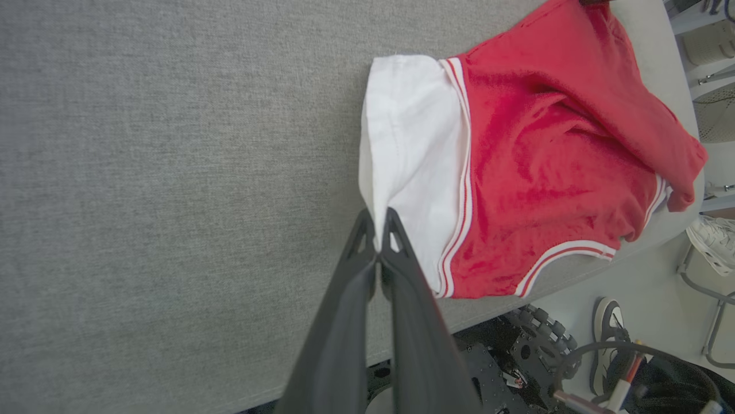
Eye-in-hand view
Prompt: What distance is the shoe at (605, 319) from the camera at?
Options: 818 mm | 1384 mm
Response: 818 mm

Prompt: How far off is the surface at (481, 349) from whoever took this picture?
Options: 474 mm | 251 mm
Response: 474 mm

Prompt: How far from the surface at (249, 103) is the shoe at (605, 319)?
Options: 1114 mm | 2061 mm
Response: 1114 mm

